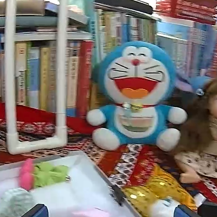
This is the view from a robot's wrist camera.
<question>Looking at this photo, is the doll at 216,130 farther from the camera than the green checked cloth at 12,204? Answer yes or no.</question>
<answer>yes</answer>
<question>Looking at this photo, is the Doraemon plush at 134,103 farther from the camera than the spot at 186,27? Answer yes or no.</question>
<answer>no</answer>
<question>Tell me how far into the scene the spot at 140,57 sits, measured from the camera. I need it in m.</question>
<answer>I'd say 0.536 metres.</answer>
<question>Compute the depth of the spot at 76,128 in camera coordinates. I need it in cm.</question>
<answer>That's 60.6 centimetres.</answer>
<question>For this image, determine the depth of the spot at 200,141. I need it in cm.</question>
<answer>Approximately 51.1 centimetres.</answer>
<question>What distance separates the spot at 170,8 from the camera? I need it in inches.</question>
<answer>It's 28.1 inches away.</answer>
